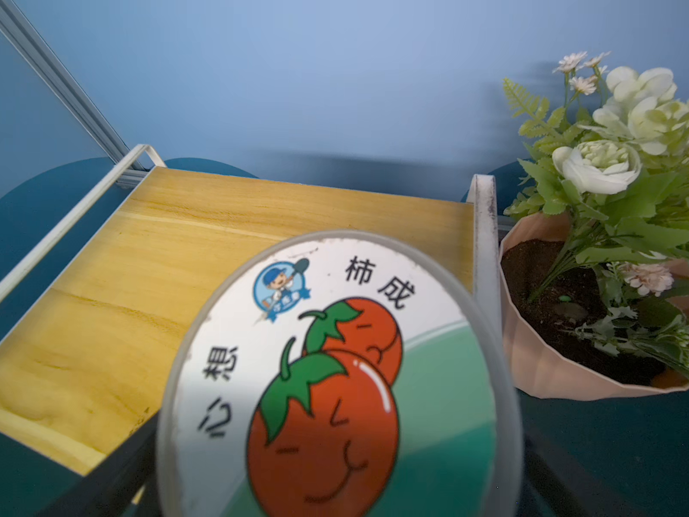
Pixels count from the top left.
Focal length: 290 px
### Find the distance between the point at (86, 30) and the camera.
Options: 43.7 cm | 66.8 cm
43.7 cm

### Find the distance between the point at (125, 92) and the camera.
Options: 16.9 cm | 51.5 cm | 35.5 cm | 24.5 cm
51.5 cm

### Find the distance between the point at (173, 24) and the camera.
Options: 83.7 cm | 39.5 cm | 177.1 cm
39.5 cm

### Find the distance between the point at (89, 412) and the camera.
Options: 15.9 cm | 6.0 cm | 3.7 cm | 9.8 cm
15.9 cm

